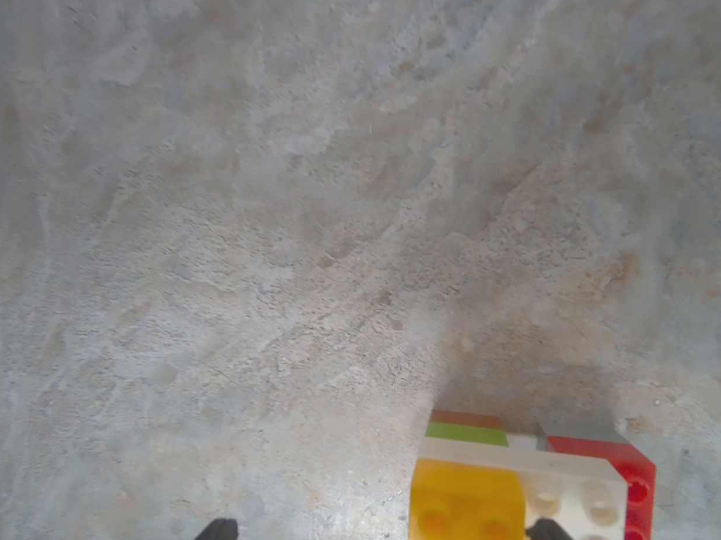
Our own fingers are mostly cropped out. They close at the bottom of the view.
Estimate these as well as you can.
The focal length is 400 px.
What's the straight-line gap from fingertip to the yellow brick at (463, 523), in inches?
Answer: The yellow brick at (463, 523) is 1.3 inches away.
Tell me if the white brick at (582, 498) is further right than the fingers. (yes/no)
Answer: Yes
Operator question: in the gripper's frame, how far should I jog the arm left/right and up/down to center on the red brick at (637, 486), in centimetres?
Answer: You'd move 8.8 centimetres right and 2.4 centimetres down.
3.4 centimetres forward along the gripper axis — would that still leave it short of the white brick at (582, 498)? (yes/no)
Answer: No
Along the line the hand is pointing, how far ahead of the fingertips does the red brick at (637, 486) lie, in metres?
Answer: 0.035 metres in the pointing direction.
